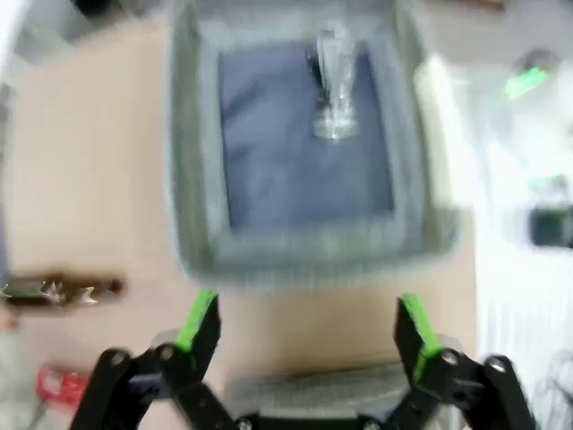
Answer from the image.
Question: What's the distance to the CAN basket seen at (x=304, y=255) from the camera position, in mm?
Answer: Maybe 290 mm.

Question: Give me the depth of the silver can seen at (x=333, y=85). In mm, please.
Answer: Approximately 270 mm.

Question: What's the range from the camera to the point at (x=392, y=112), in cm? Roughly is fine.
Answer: Approximately 31 cm.

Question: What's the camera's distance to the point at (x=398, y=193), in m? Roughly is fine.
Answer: The depth is 0.30 m.

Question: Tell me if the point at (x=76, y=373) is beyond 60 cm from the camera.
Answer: no

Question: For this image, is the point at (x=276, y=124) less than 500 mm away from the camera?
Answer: yes

